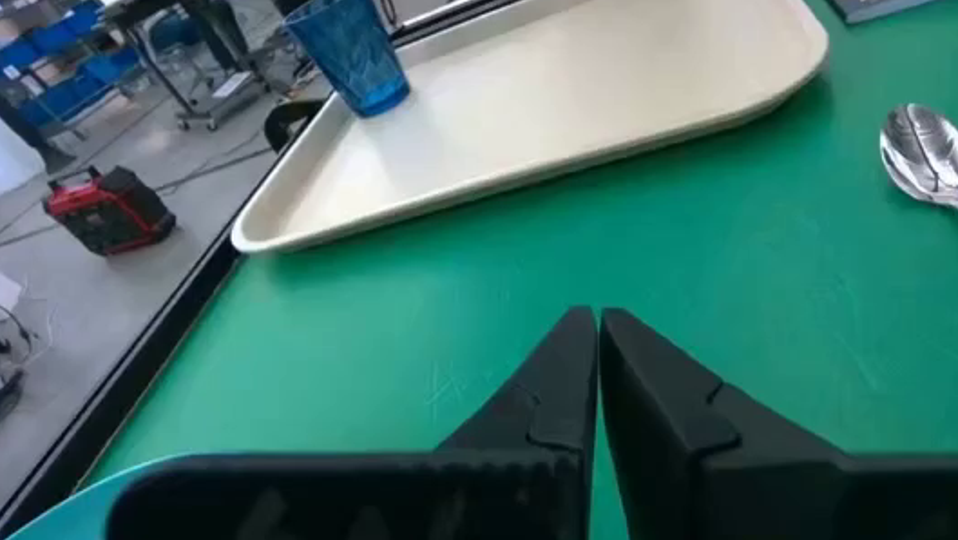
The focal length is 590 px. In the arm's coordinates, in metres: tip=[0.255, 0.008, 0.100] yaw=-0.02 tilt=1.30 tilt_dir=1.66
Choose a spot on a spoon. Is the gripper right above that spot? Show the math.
Spoon: at (928, 156)
Going straight down, the gripper lands: below the image
Offset right in the image ≈ 0.130 m
Offset up in the image ≈ 0.148 m
Image right, in the arm's axes = (cos(yaw), sin(yaw)) = (cos(-0.02), sin(-0.02)) = (1.000, -0.020)
Image up, in the arm's axes = (-sin(yaw), cos(yaw)) = (0.020, 1.000)
Move = offset right · image right + offset up · image up = 0.130 · (1.000, -0.020) + 0.148 · (0.020, 1.000) = (0.133, 0.145) m
New position = tip + move = (0.255, 0.008) + (0.133, 0.145) = (0.388, 0.153) m
Distance to move = √(0.133² + 0.145²) = 0.197 m
Lined up (within 0.02 m)? 0.197 ≥ 0.02, so no
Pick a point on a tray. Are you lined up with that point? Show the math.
Tray: at (651, 53)
Going straight down, the gripper lands: below the image
Offset right in the image ≈ 0.037 m
Offset up in the image ≈ 0.379 m
Image right, in the arm's axes = (cos(yaw), sin(yaw)) = (cos(-0.02), sin(-0.02)) = (1.000, -0.020)
Image up, in the arm's axes = (-sin(yaw), cos(yaw)) = (0.020, 1.000)
Move = offset right · image right + offset up · image up = 0.037 · (1.000, -0.020) + 0.379 · (0.020, 1.000) = (0.045, 0.378) m
New position = tip + move = (0.255, 0.008) + (0.045, 0.378) = (0.300, 0.386) m
Distance to move = √(0.045² + 0.378²) = 0.381 m
Lined up (within 0.02 m)? 0.381 ≥ 0.02, so no
